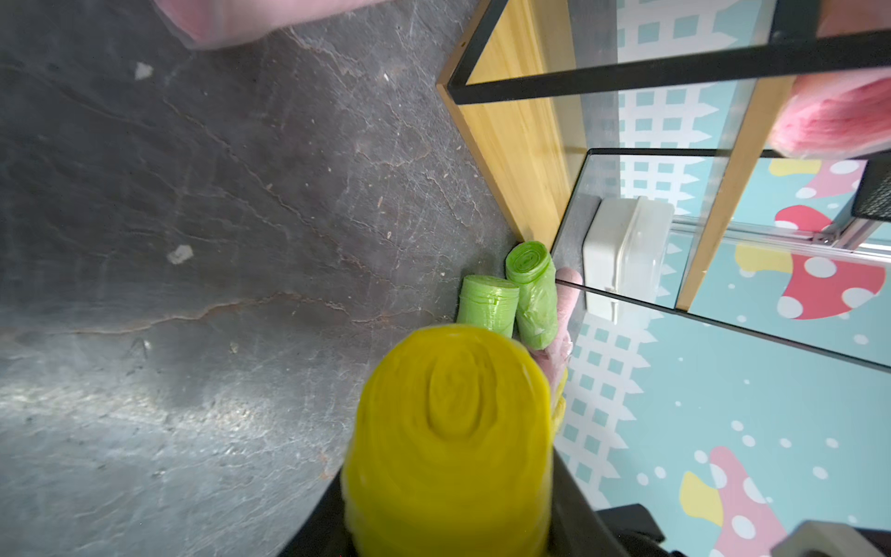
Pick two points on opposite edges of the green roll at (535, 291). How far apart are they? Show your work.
Actual size ≈ 13.4 cm
Edges: (524, 242), (548, 345)
Apparent size = √((548 − 524)² + (345 − 242)²) = 106 px
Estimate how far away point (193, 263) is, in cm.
12.5
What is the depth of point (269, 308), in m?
0.15
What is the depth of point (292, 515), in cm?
18.9
